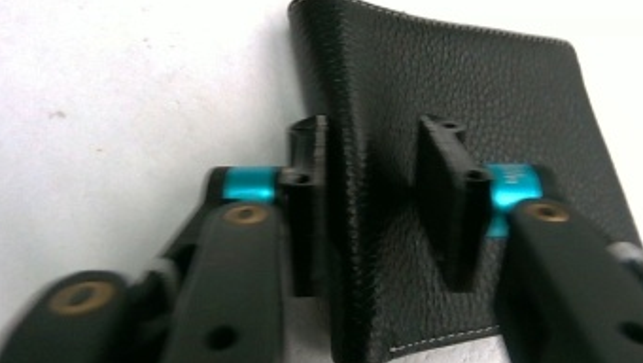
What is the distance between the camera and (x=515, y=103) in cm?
12.5

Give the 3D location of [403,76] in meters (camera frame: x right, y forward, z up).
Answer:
(0.022, 0.110, 0.028)

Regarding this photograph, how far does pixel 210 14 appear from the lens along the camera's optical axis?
11.8 centimetres

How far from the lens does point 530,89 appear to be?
0.132 meters

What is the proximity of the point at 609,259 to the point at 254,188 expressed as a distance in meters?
0.059

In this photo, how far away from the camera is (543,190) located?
0.077m

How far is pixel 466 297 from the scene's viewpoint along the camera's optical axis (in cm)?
9.5

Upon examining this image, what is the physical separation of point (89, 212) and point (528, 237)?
0.086 m

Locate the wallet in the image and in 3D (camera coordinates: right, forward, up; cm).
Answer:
(468, 80), at (4.4, 12.0, 3.0)

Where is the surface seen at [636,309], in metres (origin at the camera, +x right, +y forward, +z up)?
(0.040, 0.050, -0.016)

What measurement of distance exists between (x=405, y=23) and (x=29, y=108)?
0.097 m

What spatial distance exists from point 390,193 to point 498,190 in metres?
0.026

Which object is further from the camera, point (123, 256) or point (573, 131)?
point (573, 131)

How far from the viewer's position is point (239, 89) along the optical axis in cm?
11.3

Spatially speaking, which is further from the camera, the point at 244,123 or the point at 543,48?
the point at 543,48

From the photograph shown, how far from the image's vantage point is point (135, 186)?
0.095 meters

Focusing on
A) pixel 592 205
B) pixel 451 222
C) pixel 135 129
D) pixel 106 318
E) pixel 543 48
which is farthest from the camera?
pixel 543 48

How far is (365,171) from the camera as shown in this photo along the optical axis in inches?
3.68
